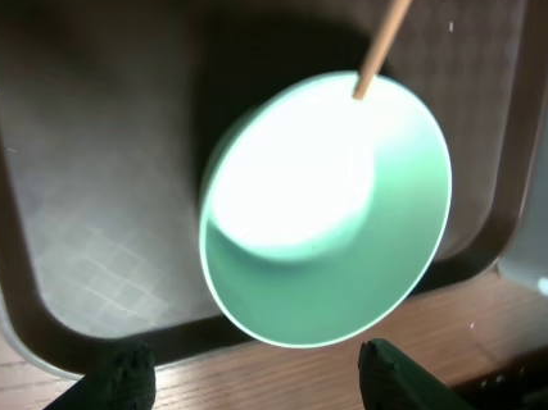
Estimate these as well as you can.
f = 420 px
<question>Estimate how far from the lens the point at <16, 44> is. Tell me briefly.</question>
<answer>In camera coordinates, the point at <16, 44> has a depth of 14.9 cm.</answer>
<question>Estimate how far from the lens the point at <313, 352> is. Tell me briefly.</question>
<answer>In camera coordinates, the point at <313, 352> has a depth of 25.8 cm.</answer>
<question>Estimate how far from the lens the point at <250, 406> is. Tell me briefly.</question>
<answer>In camera coordinates, the point at <250, 406> has a depth of 25.1 cm.</answer>
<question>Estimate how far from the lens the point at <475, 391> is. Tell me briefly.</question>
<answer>In camera coordinates, the point at <475, 391> has a depth of 35.0 cm.</answer>
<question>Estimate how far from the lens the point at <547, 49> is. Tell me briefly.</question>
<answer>In camera coordinates, the point at <547, 49> has a depth of 24.7 cm.</answer>
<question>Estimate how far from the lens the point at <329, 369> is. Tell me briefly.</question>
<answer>In camera coordinates, the point at <329, 369> has a depth of 27.0 cm.</answer>
